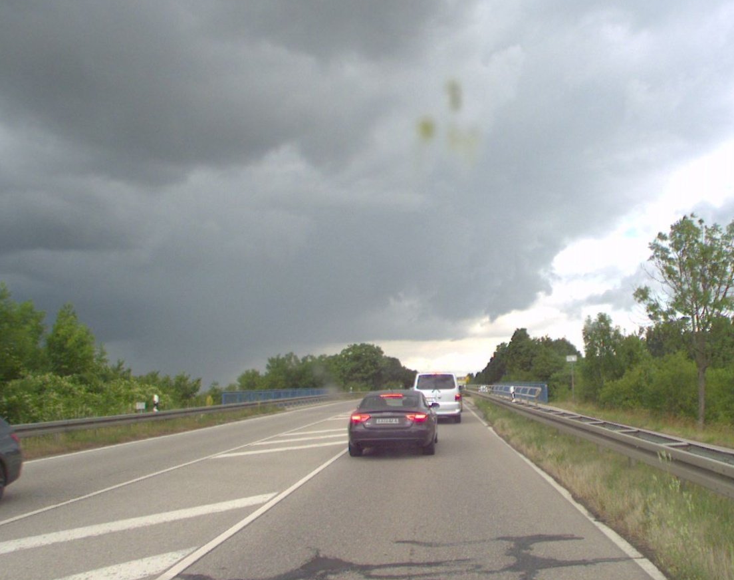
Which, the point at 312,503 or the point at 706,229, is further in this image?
the point at 706,229

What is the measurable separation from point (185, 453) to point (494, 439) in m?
7.67

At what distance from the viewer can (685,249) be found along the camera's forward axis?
60.4 ft

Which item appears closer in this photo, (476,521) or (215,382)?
(476,521)

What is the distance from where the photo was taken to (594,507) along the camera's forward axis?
7017 mm

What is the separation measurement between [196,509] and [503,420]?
47.3 ft

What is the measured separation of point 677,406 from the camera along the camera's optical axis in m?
20.7

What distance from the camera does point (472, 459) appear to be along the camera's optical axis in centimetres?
1224

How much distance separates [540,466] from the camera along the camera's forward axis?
10.6m

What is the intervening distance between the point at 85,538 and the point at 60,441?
14.0 feet

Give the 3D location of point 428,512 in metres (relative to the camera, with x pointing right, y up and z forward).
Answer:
(0.72, -2.55, 7.19)

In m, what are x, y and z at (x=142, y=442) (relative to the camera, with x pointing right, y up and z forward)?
(-6.45, -4.45, 19.21)

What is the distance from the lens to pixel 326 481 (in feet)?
33.2

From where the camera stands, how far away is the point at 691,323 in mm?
17303

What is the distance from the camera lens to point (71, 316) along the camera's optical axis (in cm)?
3028

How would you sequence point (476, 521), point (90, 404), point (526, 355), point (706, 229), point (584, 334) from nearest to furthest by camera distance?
point (476, 521)
point (706, 229)
point (90, 404)
point (584, 334)
point (526, 355)

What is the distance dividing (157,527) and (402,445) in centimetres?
646

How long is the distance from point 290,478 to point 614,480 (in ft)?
17.4

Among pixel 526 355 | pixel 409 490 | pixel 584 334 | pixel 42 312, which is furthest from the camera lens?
pixel 526 355

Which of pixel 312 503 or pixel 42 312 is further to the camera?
pixel 42 312

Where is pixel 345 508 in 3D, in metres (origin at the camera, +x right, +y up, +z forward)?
(-0.25, -2.66, 7.75)

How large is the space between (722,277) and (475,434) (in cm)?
809

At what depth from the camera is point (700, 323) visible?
17282mm
